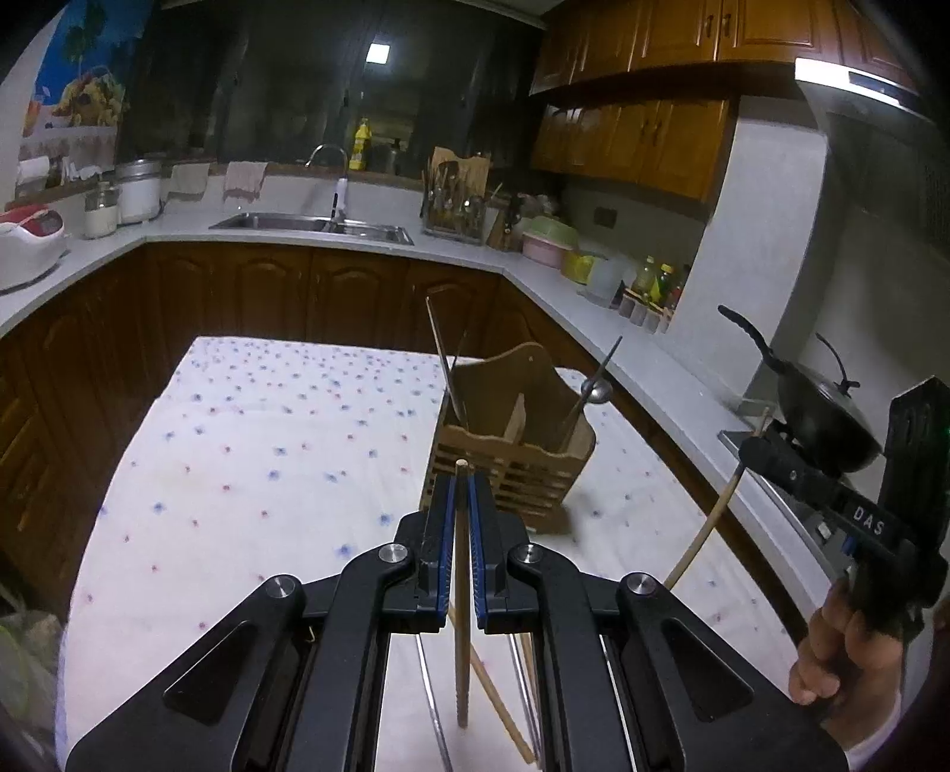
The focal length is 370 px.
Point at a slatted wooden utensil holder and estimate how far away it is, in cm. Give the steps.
Position in the image: (516, 400)
Edges: (438, 417), (594, 448)
Apparent size = sqrt((594 - 438)^2 + (448 - 417)^2) = 159 px
Actual size ≈ 14.4 cm
Distance = focal length * actual size / apparent size = 370 * 14.4 / 159 = 33.5 cm
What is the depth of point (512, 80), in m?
1.462
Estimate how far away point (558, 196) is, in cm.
188.5
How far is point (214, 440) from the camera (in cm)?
35.9
